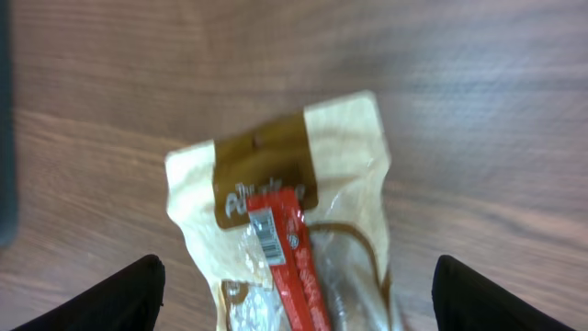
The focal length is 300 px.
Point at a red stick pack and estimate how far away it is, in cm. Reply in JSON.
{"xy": [277, 216], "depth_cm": 17.3}
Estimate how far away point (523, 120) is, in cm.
16.3
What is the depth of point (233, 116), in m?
0.210
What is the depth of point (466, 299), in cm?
6.7
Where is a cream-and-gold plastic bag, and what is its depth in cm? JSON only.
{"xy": [315, 152], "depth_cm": 18.2}
